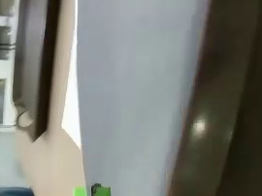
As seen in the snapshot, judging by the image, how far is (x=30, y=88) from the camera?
797 mm

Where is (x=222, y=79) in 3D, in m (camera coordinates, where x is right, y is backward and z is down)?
(0.064, -0.239, -0.012)

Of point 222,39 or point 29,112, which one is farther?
point 29,112

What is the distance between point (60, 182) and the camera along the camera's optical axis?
604mm

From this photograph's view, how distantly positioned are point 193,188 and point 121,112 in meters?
0.134

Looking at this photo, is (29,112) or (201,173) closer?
(201,173)

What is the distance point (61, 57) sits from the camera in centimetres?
60.4

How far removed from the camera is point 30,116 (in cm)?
78.4

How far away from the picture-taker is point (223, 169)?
25.3 centimetres

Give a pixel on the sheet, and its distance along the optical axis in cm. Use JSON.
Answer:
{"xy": [137, 34], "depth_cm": 15.1}

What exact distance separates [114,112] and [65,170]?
0.460 meters

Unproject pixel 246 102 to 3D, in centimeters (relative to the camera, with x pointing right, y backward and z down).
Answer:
(8.0, -23.6, 0.3)

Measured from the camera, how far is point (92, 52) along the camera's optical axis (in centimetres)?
13.3

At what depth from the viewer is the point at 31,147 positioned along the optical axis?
2.676ft

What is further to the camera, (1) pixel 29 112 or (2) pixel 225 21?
(1) pixel 29 112

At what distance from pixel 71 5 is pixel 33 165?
41.4 cm

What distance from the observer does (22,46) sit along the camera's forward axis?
0.871 m
